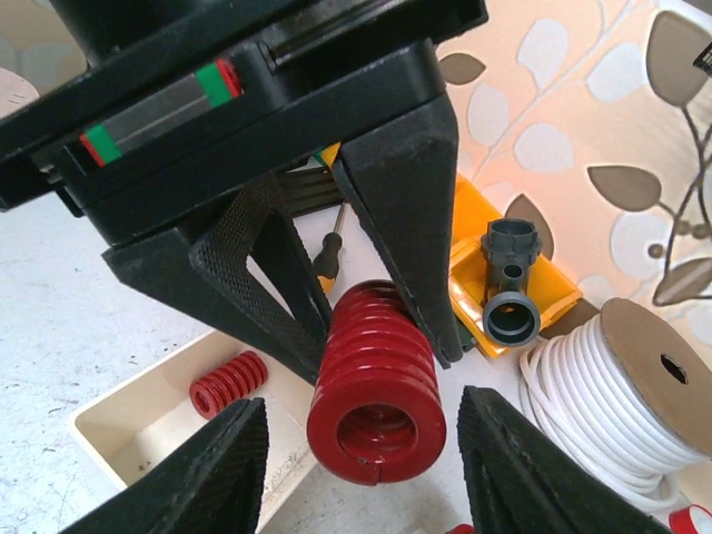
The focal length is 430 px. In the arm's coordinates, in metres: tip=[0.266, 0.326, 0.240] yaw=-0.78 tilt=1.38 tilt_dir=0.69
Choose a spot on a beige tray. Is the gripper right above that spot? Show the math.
Beige tray: pixel (134, 434)
Where the gripper would land: (356, 414)
Error right in the image ≈ -0.053 m
Error up in the image ≈ 0.092 m, after correcting for the viewing angle (in raw pixels, the point is below the landing spot)
Image right, in the arm's axes = (cos(yaw), sin(yaw)) = (cos(-0.78), sin(-0.78)) = (0.711, -0.703)
Image up, in the arm's axes = (-sin(yaw), cos(yaw)) = (0.703, 0.711)
Move = error right * image right + error up * image up = -0.053 * (0.711, -0.703) + 0.092 * (0.703, 0.711) = (0.027, 0.103) m
Target = tip + move = (0.266, 0.326) + (0.027, 0.103) = (0.293, 0.429) m
Distance to move = sqrt(0.027^2 + 0.103^2) = 0.106 m
Lined up (within 0.02 m)? 0.106 >= 0.02, so no
